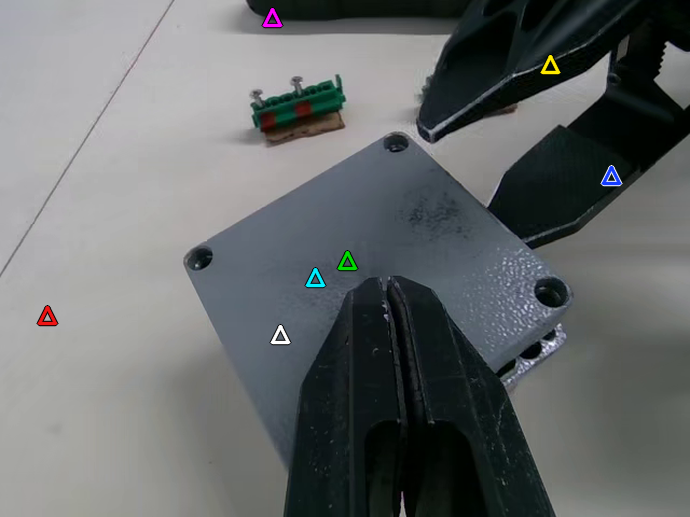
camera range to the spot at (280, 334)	10.6 cm
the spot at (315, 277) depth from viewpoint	11.3 cm
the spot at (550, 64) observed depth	8.3 cm
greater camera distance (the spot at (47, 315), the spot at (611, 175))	the spot at (47, 315)
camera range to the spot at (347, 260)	11.4 cm
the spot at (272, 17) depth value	28.7 cm
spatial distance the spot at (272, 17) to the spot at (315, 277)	24.5 cm
